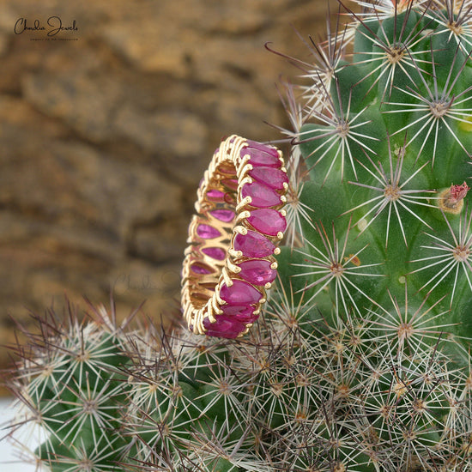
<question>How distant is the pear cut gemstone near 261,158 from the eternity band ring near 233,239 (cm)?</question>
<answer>1.0 centimetres</answer>
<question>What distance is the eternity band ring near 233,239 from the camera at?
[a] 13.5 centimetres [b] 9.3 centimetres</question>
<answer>b</answer>
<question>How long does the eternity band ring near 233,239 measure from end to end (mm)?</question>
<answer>22 millimetres</answer>
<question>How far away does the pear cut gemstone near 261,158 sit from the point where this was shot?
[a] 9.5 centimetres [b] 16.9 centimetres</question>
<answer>a</answer>
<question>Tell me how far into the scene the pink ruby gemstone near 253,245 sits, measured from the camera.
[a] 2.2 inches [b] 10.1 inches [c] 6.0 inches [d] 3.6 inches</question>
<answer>d</answer>
